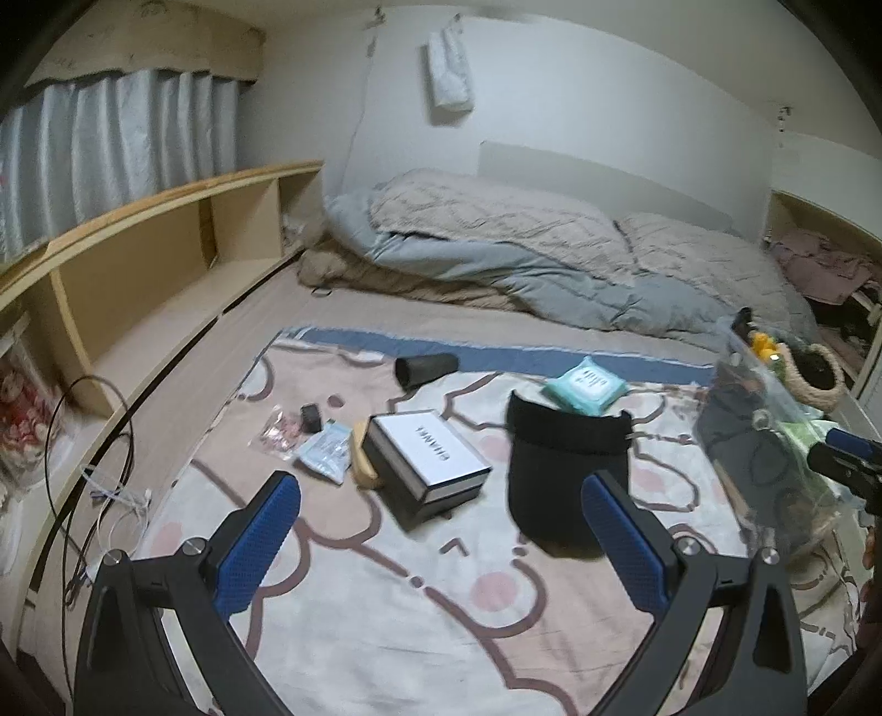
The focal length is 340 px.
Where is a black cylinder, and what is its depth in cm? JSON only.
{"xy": [425, 367], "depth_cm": 50.1}
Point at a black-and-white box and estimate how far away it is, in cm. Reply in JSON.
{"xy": [427, 460], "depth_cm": 32.8}
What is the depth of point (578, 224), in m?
0.73
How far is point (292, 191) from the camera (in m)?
1.02
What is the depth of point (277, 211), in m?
0.78
